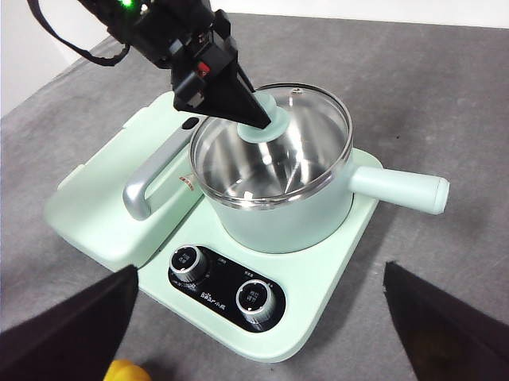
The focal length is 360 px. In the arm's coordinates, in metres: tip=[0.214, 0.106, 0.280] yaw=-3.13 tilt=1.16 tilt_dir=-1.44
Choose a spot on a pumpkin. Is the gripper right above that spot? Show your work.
Pumpkin: pixel (126, 370)
Spot straight below the gripper: below the picture
Offset right in the picture ~ -0.183 m
Offset up in the picture ~ 0.046 m
Picture right, in the arm's axes = (cos(yaw), sin(yaw)) = (cos(-3.13), sin(-3.13)) = (-1.000, -0.012)
Picture up, in the arm's axes = (-sin(yaw), cos(yaw)) = (0.012, -1.000)
Move = offset right * picture right + offset up * picture up = -0.183 * (-1.000, -0.012) + 0.046 * (0.012, -1.000) = (0.184, -0.044) m
Target = tip + move = (0.214, 0.106) + (0.184, -0.044) = (0.398, 0.062) m
Distance to move = sqrt(0.184**2 + (-0.044)**2) = 0.189 m
Lined up (within 0.02 m)? 0.189 >= 0.02, so no
